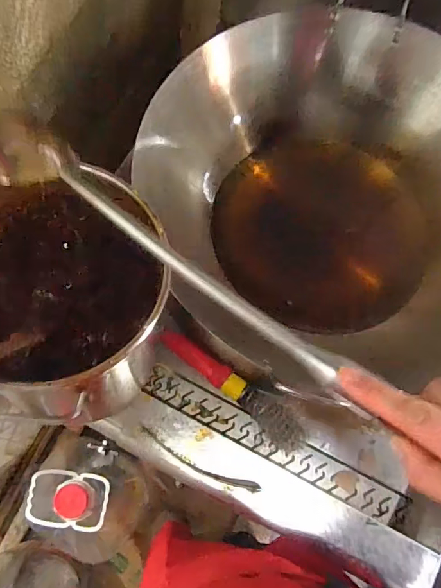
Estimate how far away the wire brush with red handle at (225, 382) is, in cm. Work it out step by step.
Edges: (169, 329), (301, 448)
Physical size ≈ 27.0 cm
Apparent size = sqrt((301 - 169)^2 + (448 - 329)^2) = 178 px
Focal length ≈ 460 px
Depth = focal length * physical size / apparent size = 460 * 27.0 / 178 = 69.8 cm
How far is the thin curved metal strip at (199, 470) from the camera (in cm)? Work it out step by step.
Edges: (141, 430), (260, 491)
Physical size ≈ 18.8 cm
Apparent size = sqrt((260 - 141)^2 + (491 - 430)^2) = 134 px
Depth = focal length * physical size / apparent size = 460 * 18.8 / 134 = 64.5 cm
